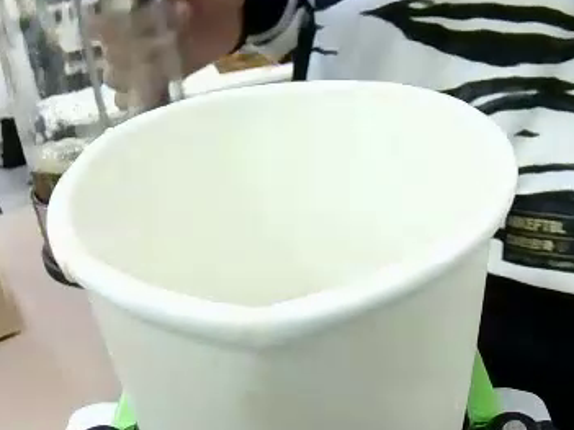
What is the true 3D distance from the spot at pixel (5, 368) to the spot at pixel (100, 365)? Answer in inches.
It comes to 3.4 in.

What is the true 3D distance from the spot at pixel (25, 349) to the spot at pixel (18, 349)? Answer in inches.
It comes to 0.3 in.

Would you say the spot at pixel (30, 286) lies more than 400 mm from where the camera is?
Yes.

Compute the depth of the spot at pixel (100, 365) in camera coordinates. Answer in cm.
Maybe 42.4 cm.

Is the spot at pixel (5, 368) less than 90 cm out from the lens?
Yes.

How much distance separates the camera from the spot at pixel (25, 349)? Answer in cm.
Looks like 45.5 cm.

